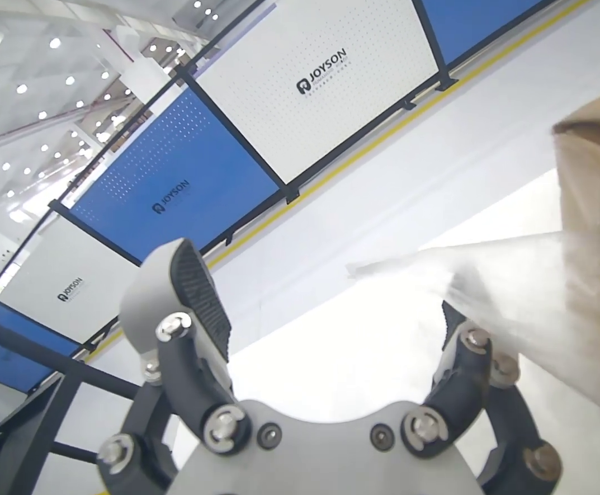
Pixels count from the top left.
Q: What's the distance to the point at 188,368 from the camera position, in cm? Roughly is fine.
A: 8 centimeters
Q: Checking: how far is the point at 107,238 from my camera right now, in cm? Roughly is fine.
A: 238 centimeters
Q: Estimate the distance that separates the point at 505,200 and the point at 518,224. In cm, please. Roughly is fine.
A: 3 centimeters
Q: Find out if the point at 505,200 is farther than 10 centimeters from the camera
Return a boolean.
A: True
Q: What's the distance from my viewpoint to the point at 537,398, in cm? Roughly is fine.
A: 14 centimeters
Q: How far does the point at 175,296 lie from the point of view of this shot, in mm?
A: 91 millimeters
